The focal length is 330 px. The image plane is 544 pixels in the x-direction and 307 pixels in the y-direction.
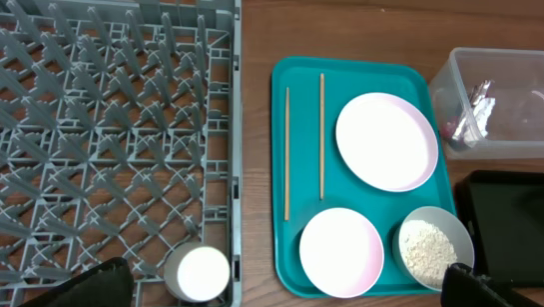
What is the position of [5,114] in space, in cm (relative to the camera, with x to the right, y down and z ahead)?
(-37.2, -5.4, 47.1)

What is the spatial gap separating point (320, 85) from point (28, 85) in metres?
0.47

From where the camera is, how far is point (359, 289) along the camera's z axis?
422 mm

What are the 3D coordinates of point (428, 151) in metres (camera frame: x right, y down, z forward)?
(0.275, -0.004, 0.554)

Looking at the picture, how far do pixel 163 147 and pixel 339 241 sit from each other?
29.8 cm

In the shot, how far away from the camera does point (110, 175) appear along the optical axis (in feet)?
1.55

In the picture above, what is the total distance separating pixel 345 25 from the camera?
0.67 meters

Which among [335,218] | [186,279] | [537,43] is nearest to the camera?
[186,279]

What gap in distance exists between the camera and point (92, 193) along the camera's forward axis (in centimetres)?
46.3

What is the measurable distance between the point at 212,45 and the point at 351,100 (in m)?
0.27

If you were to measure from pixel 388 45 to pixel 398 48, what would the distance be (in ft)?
0.07

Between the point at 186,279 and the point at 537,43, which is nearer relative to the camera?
the point at 186,279

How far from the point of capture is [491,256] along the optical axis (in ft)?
1.66

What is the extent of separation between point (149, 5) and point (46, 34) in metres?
0.15

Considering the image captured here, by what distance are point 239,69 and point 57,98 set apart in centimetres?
28.1

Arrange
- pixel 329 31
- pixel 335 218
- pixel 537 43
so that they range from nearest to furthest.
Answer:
pixel 335 218, pixel 329 31, pixel 537 43

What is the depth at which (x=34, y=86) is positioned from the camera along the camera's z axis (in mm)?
516

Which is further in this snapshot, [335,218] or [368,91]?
[368,91]

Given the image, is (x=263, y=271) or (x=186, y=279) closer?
(x=186, y=279)

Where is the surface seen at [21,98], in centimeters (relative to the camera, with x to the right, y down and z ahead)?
(-37.1, -8.1, 49.8)

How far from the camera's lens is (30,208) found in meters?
0.44

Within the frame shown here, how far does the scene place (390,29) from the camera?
679 millimetres

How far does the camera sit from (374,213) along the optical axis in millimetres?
512
